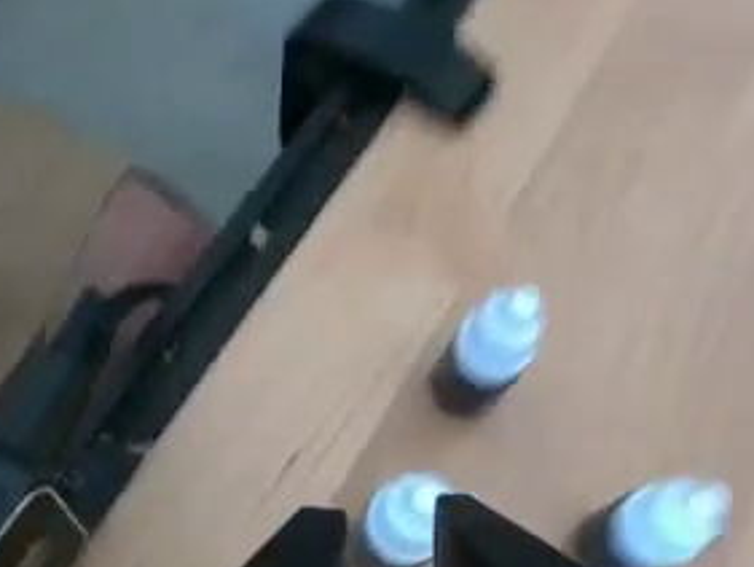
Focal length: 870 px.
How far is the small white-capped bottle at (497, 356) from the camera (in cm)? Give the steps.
Actual size ≈ 1.8 cm
Edges: (462, 321), (519, 378)
Size in the image = √((519 - 462)² + (378 - 321)²) = 81 px
Depth = focal length × actual size / size in the image = 870 × 1.8 / 81 = 19.3 cm
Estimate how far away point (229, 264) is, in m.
0.228
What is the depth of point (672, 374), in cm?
22.6
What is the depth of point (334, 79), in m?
0.254
